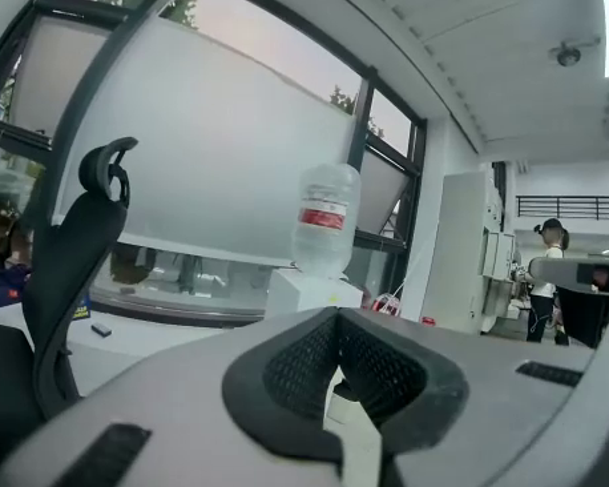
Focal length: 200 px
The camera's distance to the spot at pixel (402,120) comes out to 1.8 metres.
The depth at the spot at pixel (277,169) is 1.2 metres.
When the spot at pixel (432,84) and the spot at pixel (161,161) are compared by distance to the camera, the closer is the spot at pixel (161,161).
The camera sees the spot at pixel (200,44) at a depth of 0.8 metres.
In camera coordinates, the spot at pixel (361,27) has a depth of 1.0 metres.
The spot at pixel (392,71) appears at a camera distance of 1.3 metres.
